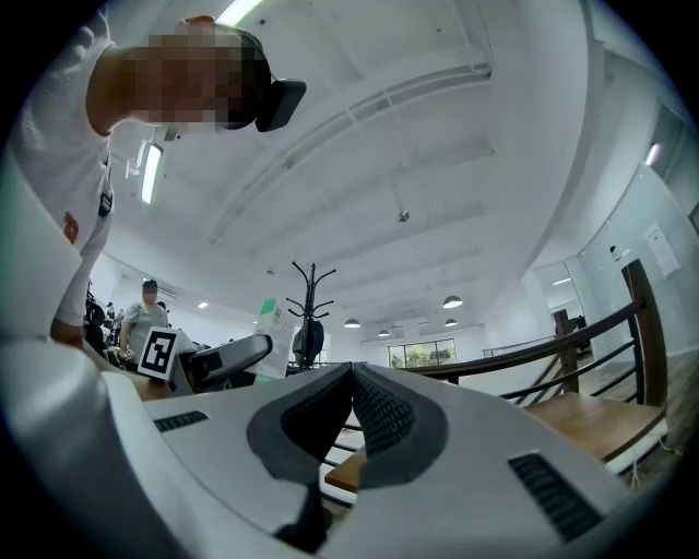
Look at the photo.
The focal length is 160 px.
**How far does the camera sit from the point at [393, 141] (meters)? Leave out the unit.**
2.29

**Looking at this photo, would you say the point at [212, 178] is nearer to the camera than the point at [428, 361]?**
yes

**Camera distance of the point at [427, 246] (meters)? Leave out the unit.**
4.71

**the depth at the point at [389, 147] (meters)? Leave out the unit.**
2.40

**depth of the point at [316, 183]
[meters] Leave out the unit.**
3.01

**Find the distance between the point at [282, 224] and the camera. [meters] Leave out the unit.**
3.88

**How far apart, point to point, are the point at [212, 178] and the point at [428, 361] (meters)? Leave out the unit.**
11.31

